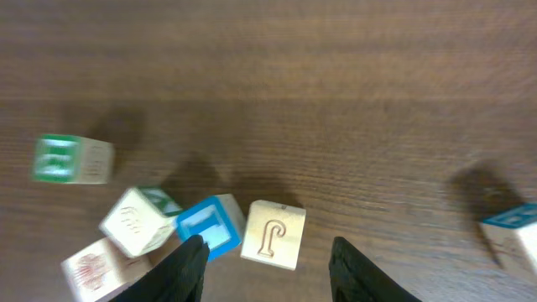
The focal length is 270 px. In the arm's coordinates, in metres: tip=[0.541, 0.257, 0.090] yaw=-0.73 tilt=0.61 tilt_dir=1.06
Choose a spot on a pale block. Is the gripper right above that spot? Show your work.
Pale block: pixel (274, 226)
Where the gripper would land: (280, 230)
Error right in the image: about -0.003 m
Error up in the image: about 0.002 m
Image right, in the arm's axes = (cos(yaw), sin(yaw)) = (cos(-0.73), sin(-0.73)) = (0.745, -0.667)
Image up, in the arm's axes = (-sin(yaw), cos(yaw)) = (0.667, 0.745)
Move = error right * image right + error up * image up = -0.003 * (0.745, -0.667) + 0.002 * (0.667, 0.745) = (-0.001, 0.003) m
New position = tip + move = (0.541, 0.257) + (-0.001, 0.003) = (0.540, 0.260) m
Distance to move = sqrt((-0.001)^2 + 0.003^2) = 0.003 m
Lined up (within 0.02 m)? 0.003 < 0.02, so yes
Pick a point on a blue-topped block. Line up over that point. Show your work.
Blue-topped block: pixel (213, 219)
Where the gripper would land: (280, 230)
Error right in the image: about -0.037 m
Error up in the image: about 0.006 m
Image right, in the arm's axes = (cos(yaw), sin(yaw)) = (cos(-0.73), sin(-0.73)) = (0.745, -0.667)
Image up, in the arm's axes = (-sin(yaw), cos(yaw)) = (0.667, 0.745)
Move = error right * image right + error up * image up = -0.037 * (0.745, -0.667) + 0.006 * (0.667, 0.745) = (-0.024, 0.029) m
New position = tip + move = (0.541, 0.257) + (-0.024, 0.029) = (0.517, 0.286) m
Distance to move = sqrt((-0.024)^2 + 0.029^2) = 0.038 m
Lined up before moving (within 0.02 m)? 0.038 >= 0.02, so no
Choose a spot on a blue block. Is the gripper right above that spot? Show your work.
Blue block: pixel (518, 217)
Where the gripper would land: (280, 230)
Error right in the image: about 0.126 m
Error up in the image: about 0.008 m
Image right, in the arm's axes = (cos(yaw), sin(yaw)) = (cos(-0.73), sin(-0.73)) = (0.745, -0.667)
Image up, in the arm's axes = (-sin(yaw), cos(yaw)) = (0.667, 0.745)
Move = error right * image right + error up * image up = 0.126 * (0.745, -0.667) + 0.008 * (0.667, 0.745) = (0.099, -0.078) m
New position = tip + move = (0.541, 0.257) + (0.099, -0.078) = (0.640, 0.179) m
Distance to move = sqrt(0.099^2 + (-0.078)^2) = 0.126 m
Lined up (within 0.02 m)? 0.126 >= 0.02, so no
